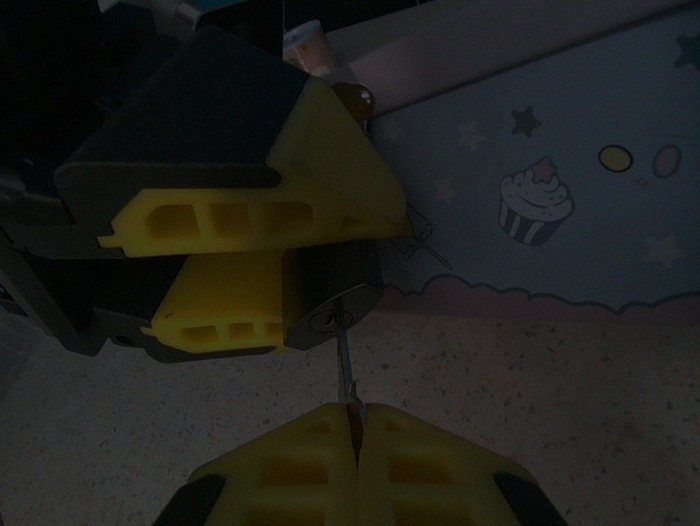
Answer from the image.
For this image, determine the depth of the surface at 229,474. Roughly 6.4 cm from the viewpoint.
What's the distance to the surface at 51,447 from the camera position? The surface at 51,447 sits about 29.7 cm away.
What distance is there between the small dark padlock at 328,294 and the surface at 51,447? 30.9 cm
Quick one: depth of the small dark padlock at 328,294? 10.0 cm from the camera.
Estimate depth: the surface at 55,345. That's 40.1 cm.
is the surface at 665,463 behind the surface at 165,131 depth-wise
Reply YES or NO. YES
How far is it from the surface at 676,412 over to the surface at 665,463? I'd say 1.9 cm.
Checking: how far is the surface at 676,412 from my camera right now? 14.8 cm.
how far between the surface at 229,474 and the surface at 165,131 Around 6.0 cm.
